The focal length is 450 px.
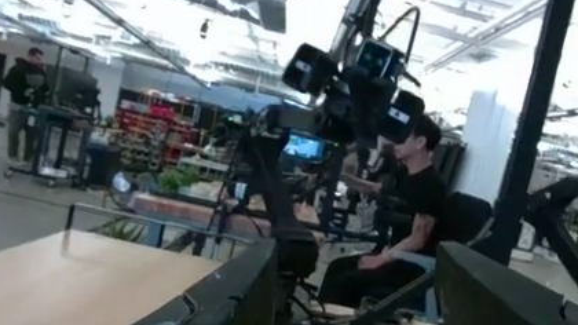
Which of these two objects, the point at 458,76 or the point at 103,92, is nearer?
the point at 458,76

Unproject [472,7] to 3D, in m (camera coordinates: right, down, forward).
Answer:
(1.656, -1.388, 3.979)

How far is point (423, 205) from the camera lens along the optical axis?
187.8 cm

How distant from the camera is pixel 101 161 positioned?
4.655 metres

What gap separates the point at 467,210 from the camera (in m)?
1.952

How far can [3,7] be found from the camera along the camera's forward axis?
482.6 centimetres

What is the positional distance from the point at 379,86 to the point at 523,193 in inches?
14.54

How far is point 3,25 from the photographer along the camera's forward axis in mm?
4858

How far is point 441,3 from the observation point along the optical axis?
4034 millimetres

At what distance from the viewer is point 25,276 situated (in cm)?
38.6

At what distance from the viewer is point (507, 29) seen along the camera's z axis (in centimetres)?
400.6

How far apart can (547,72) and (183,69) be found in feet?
14.722

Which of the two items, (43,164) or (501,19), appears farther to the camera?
(43,164)

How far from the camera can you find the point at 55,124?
471.8 cm

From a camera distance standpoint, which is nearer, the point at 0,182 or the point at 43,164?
the point at 0,182

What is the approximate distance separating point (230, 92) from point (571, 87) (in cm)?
343.4

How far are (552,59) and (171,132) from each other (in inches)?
172.45

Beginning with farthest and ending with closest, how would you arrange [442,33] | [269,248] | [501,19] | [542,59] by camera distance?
[442,33], [501,19], [542,59], [269,248]

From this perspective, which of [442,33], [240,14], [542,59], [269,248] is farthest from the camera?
[240,14]

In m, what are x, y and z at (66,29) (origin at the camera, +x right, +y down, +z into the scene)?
(-2.290, -1.366, 4.851)

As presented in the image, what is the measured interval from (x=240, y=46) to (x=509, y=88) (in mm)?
2696

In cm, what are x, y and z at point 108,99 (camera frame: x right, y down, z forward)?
(-186.9, -64.1, 480.6)

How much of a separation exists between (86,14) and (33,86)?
0.909m
